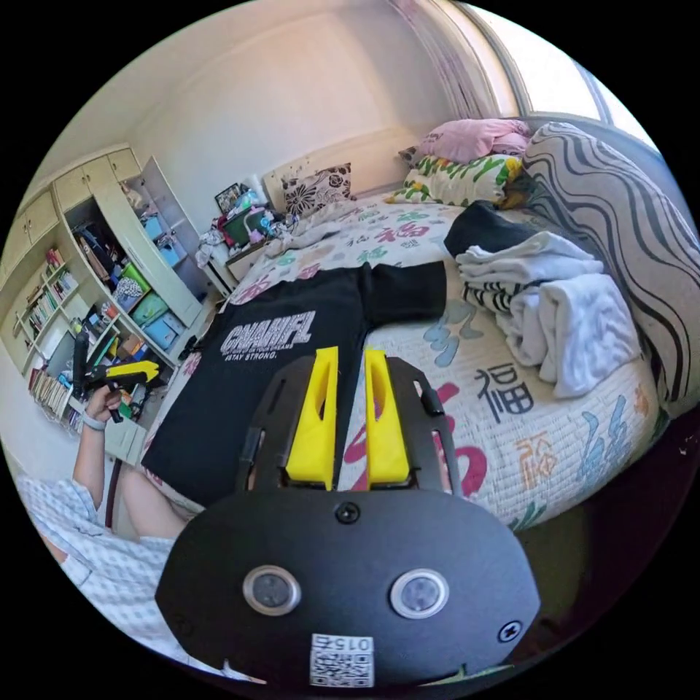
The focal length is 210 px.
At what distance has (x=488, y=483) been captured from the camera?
202mm

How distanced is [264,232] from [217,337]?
1.57 meters

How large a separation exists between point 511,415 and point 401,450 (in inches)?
11.00

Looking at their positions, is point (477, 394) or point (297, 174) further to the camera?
point (297, 174)

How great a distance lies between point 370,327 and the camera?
1.450ft

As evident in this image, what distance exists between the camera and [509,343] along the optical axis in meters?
0.30

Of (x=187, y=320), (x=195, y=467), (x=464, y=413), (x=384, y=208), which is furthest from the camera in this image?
(x=187, y=320)

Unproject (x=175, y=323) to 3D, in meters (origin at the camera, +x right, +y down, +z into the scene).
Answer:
(-2.220, -0.398, 2.000)

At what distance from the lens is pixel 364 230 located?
36.63 inches

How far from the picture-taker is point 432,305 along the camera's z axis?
41.3 centimetres

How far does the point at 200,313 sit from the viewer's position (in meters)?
2.31

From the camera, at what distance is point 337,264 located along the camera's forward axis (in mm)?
732

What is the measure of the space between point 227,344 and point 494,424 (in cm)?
74.9

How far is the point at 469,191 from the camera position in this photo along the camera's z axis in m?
0.73

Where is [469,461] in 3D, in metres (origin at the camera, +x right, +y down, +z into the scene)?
(0.157, 0.142, 0.228)

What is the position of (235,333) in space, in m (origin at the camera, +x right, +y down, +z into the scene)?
(-0.412, -0.076, 0.654)

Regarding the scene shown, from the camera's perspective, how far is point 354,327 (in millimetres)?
457

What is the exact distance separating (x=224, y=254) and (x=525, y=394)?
2.57 metres

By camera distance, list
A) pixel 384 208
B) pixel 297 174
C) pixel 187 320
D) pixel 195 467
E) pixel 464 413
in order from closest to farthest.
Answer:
pixel 464 413
pixel 195 467
pixel 384 208
pixel 297 174
pixel 187 320

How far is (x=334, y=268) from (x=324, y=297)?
206 millimetres

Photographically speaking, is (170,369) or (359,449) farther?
(170,369)

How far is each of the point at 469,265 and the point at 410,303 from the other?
15.2 centimetres

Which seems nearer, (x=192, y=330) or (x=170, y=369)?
(x=170, y=369)
